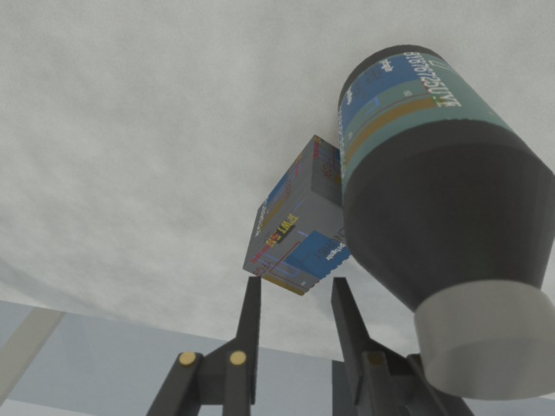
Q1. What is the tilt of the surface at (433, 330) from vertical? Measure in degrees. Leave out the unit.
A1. 0

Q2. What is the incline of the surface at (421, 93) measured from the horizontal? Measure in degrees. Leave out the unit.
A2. 90

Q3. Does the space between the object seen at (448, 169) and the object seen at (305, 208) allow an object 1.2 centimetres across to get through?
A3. no

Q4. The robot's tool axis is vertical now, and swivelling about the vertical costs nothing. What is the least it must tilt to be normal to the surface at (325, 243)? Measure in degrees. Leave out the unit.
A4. 0

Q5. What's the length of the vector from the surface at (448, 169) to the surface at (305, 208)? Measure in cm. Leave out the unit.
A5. 8.2

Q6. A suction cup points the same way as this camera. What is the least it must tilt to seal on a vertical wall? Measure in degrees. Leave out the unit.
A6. 49

